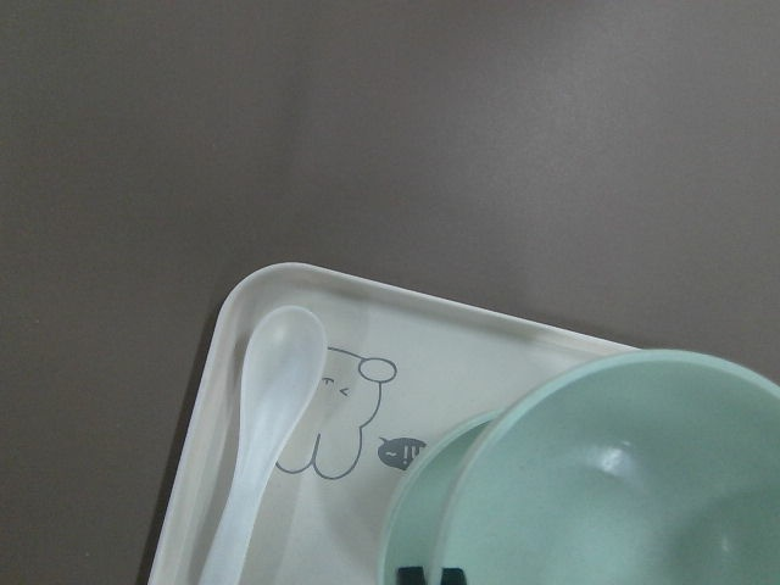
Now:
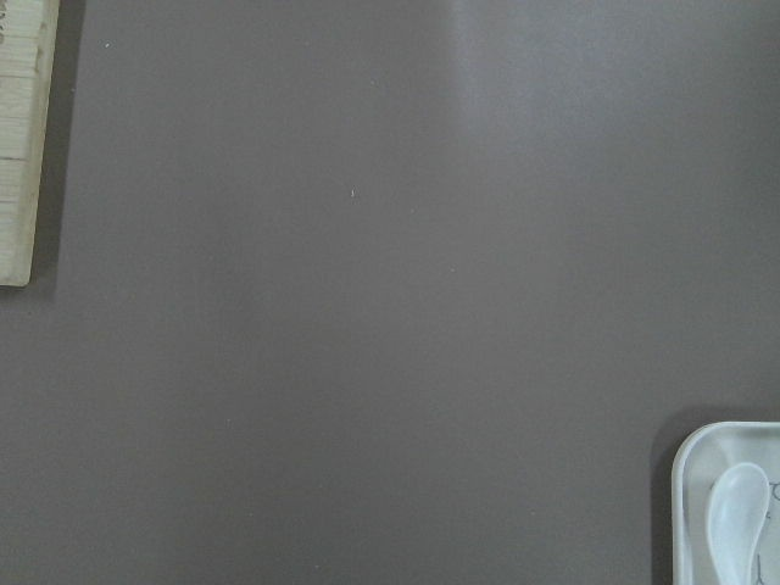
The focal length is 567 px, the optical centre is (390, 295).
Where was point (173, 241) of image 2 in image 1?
out of view
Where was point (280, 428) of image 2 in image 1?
out of view
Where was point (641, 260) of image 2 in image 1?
[267, 63]
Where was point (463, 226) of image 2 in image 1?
out of view
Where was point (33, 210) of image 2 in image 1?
out of view
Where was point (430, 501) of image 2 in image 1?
out of view
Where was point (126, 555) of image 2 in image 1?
out of view
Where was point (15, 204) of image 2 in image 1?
out of view
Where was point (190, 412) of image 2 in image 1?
out of view
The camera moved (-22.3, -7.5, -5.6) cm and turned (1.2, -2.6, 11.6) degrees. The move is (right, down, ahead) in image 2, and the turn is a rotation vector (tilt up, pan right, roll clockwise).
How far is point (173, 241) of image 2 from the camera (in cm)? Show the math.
Same point in image 1: out of view, so can't triangulate
Depth by eye ≈ 31.1 cm
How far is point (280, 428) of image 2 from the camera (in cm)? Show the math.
Same point in image 1: out of view, so can't triangulate
Depth by eye ≈ 30.8 cm
